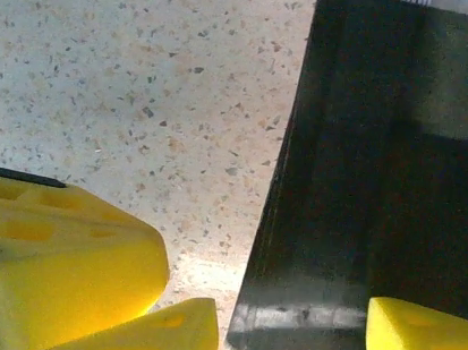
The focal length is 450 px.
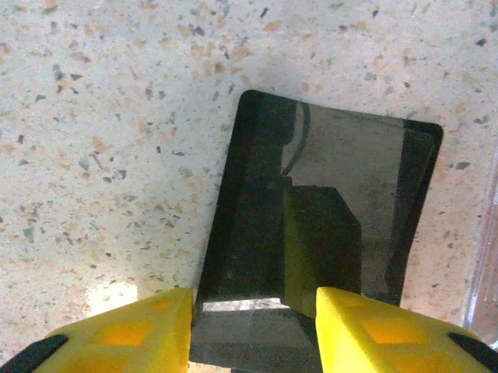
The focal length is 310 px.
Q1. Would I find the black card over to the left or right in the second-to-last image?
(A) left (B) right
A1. (B) right

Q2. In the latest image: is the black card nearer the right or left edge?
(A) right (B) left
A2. (A) right

